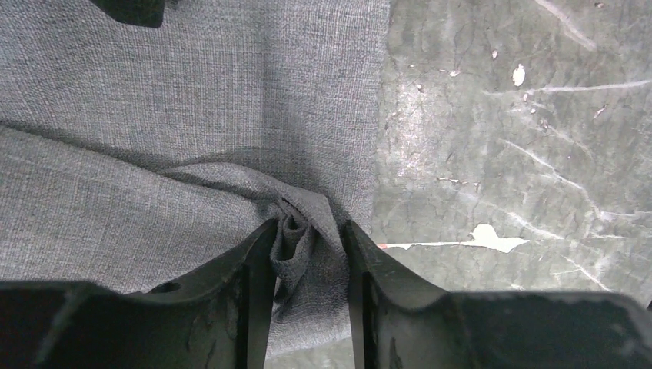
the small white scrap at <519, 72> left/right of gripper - Right.
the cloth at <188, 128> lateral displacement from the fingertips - 1.9in left.
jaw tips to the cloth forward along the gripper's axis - 0.7in.
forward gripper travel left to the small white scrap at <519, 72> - 1.8in.
